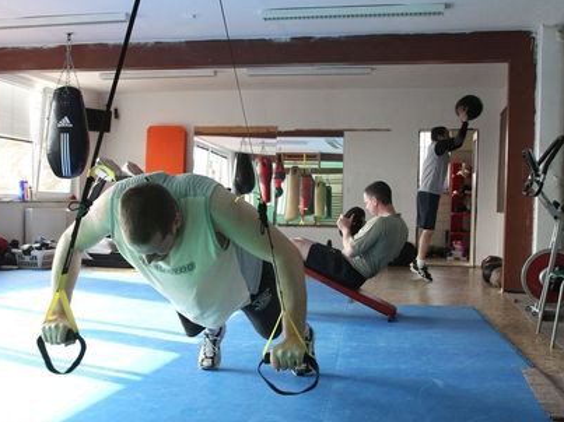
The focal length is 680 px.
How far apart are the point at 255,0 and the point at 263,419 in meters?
4.37

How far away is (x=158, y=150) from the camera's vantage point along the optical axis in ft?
34.9

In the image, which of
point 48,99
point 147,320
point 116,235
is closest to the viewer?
point 116,235

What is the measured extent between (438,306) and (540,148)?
82.3 inches

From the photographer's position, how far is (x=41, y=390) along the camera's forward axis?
2.74 meters

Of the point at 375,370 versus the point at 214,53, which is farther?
the point at 214,53

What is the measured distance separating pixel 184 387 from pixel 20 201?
7.17 m

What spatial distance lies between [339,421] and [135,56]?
590 cm

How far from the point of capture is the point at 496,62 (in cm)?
696

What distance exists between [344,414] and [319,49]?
522 cm

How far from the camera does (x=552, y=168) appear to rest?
6624 millimetres

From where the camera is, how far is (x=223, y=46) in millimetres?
7360

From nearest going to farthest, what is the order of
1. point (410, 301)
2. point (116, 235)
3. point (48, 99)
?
point (116, 235) → point (410, 301) → point (48, 99)

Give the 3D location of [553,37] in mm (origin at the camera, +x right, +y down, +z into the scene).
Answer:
(2540, -1628, 6687)

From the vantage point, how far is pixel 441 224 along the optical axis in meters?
11.9

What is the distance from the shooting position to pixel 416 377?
10.3 ft

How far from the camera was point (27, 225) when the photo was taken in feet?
30.2

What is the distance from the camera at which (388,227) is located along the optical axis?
476cm

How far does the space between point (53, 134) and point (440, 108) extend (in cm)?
637

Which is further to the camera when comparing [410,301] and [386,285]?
[386,285]

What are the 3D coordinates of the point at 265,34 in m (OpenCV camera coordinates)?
(-0.18, -1.82, 7.15)

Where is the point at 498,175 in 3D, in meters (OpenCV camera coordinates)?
(3.02, -0.49, 9.80)
